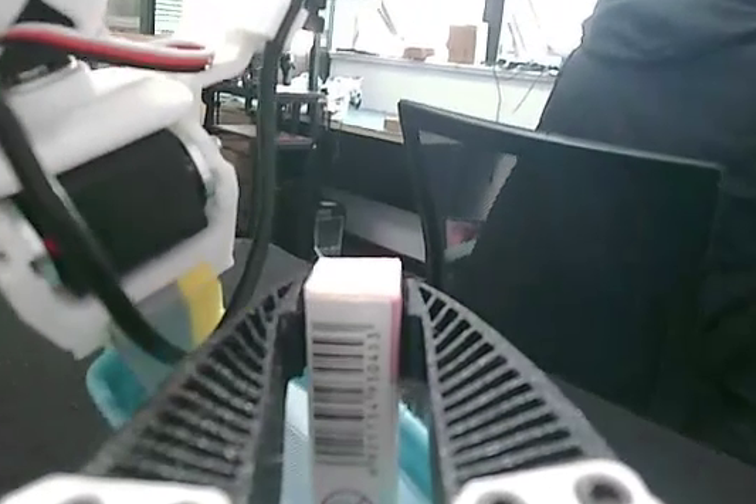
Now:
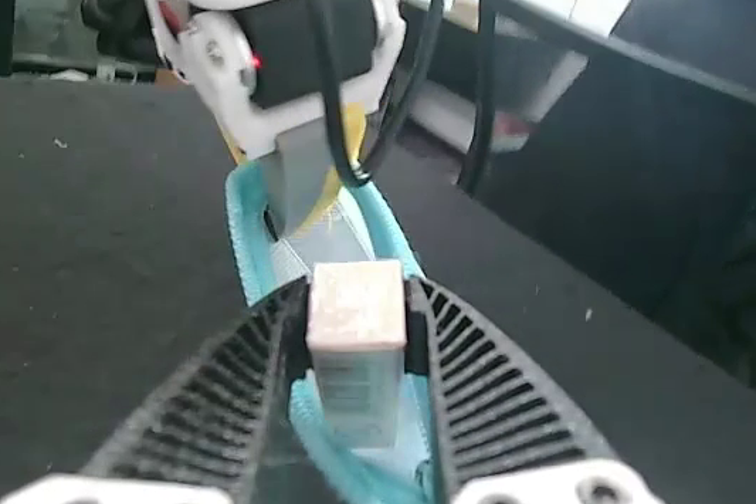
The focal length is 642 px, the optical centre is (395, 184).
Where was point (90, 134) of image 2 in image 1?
[1, 338]
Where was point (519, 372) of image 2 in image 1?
on the gripper
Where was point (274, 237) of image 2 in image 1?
hidden
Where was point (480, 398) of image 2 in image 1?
on the gripper
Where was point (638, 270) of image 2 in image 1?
[620, 355]
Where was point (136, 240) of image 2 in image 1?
[53, 453]
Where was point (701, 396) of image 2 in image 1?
[709, 491]
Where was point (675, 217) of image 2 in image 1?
[641, 293]
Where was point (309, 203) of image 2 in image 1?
hidden
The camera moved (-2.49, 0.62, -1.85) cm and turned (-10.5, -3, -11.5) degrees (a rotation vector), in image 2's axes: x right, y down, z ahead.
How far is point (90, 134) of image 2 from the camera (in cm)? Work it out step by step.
Match in image 1: (1, 338)
Lens distortion: small
Without the rotation = (1, 338) rotated by (10.5, 3, 11.5) degrees = (41, 142)
Parallax in x = 41 - 90 = -49 px
Pixels from centre = 41 - 395 = -354 px
Depth = (focal length * move right - pixels from centre * move ahead) / parallax = (642 * (-2.49) - (-354) * (-1.85)) / (-49) = (-1598.58 - 654.9) / (-49) = -2253.48 / (-49) = 46.0 cm
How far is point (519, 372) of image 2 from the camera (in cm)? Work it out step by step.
Match in image 1: it moves with the camera, so can't triangulate
Depth ~ 9.8 cm
